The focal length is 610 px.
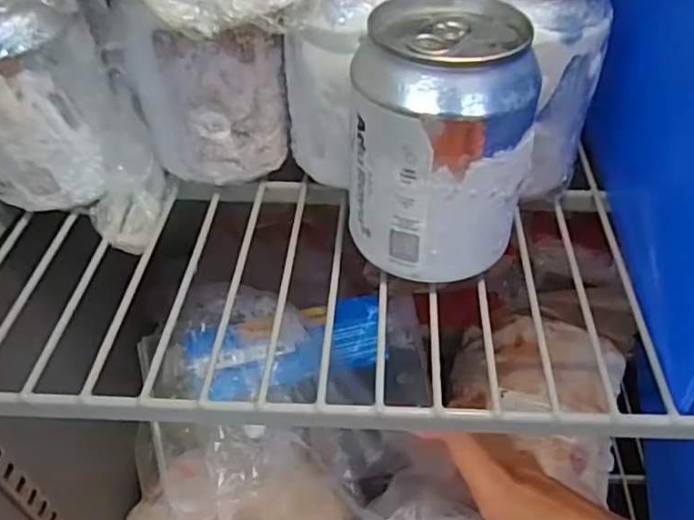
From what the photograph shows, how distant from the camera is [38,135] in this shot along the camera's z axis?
0.826 feet

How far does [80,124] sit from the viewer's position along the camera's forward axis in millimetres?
260

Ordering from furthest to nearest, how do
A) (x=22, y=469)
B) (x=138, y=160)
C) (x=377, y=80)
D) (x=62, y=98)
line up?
(x=22, y=469) > (x=138, y=160) > (x=62, y=98) > (x=377, y=80)

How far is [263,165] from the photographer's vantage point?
293mm

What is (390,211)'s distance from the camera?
224 millimetres

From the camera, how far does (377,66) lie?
20.7cm

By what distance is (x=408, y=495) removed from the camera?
1.313 ft

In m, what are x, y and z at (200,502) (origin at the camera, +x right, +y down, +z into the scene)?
(-0.095, 0.157, 0.390)

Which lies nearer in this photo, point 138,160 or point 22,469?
point 138,160

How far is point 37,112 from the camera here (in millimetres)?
246

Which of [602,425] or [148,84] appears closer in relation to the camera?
[148,84]

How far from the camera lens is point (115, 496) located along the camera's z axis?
445mm

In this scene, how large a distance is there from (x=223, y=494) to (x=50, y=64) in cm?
27.2

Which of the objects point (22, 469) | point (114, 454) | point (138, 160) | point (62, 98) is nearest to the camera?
point (62, 98)

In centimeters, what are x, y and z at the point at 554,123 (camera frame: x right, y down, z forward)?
(8.6, -5.6, 25.7)

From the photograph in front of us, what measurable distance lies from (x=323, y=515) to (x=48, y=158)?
278 millimetres

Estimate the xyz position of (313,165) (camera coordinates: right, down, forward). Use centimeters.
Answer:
(-1.5, -4.3, 29.1)

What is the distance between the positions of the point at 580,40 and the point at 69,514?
42.3 cm

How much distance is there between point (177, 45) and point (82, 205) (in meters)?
0.085

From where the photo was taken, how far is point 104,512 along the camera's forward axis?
43.7 centimetres

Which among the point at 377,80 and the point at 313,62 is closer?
the point at 377,80

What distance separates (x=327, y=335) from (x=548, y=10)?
0.898 feet
